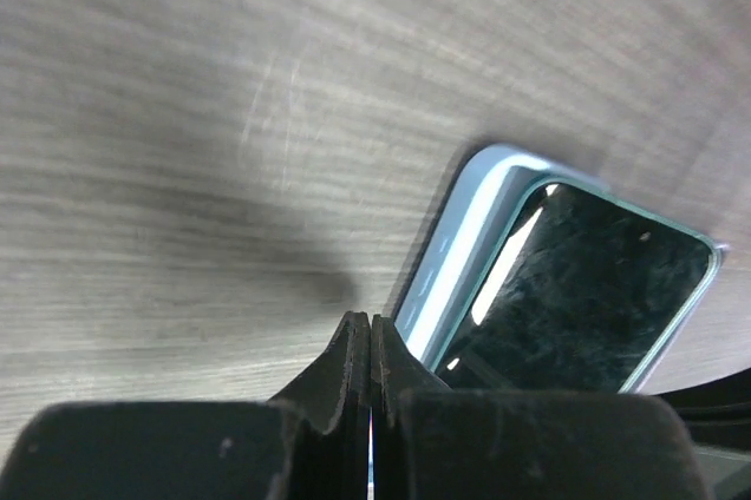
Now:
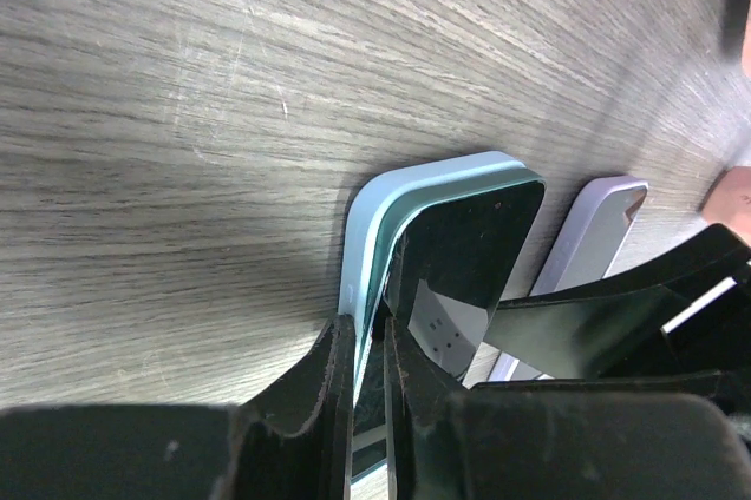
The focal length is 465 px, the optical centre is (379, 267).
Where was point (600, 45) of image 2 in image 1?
[678, 125]
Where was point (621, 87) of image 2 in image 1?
[700, 159]
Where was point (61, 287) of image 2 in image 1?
[261, 290]
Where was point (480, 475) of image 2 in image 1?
on the gripper
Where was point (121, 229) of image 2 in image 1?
[303, 254]
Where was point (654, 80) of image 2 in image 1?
[736, 152]
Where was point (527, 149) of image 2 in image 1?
hidden
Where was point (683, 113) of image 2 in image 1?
out of view
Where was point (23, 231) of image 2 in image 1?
[250, 251]
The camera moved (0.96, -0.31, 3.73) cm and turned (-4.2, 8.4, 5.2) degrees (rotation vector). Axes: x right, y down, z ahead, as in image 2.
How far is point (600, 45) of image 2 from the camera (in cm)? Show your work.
Same point in image 1: (678, 125)
Lens distortion: small
Without the rotation = (678, 125) rotated by (4.2, -8.4, -5.2) degrees = (581, 77)
Disparity in y = 77 − 45 = 32 px
Pixels from centre = 77 − 267 = -190 px
Depth = (focal length × move down − pixels from centre × move ahead) ÷ disparity = (465 × (-0.31) − (-190) × 3.73) ÷ 32 = (-144.15 − (-708.7)) ÷ 32 = 564.55 ÷ 32 = 17.6 cm
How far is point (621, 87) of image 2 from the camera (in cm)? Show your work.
Same point in image 1: (700, 159)
Lens distortion: small
Without the rotation = (700, 159) rotated by (4.2, -8.4, -5.2) degrees = (602, 109)
Disparity in y = 109 − 87 = 22 px
Pixels from centre = 109 − 267 = -158 px
Depth = (focal length × move down − pixels from centre × move ahead) ÷ disparity = (465 × (-0.31) − (-158) × 3.73) ÷ 22 = (-144.15 − (-589.34)) ÷ 22 = 445.19 ÷ 22 = 20.2 cm
